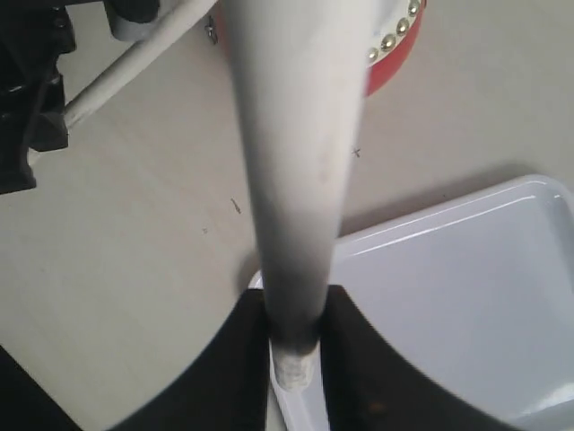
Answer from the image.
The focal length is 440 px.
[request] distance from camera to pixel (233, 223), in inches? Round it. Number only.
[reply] 14
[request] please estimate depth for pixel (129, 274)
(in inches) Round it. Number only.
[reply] 14
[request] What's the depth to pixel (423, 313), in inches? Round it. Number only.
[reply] 14
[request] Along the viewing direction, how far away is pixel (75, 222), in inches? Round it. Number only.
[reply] 14
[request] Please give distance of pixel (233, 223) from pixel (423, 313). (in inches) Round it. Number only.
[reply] 7
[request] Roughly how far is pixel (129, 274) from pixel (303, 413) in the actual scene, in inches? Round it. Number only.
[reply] 7
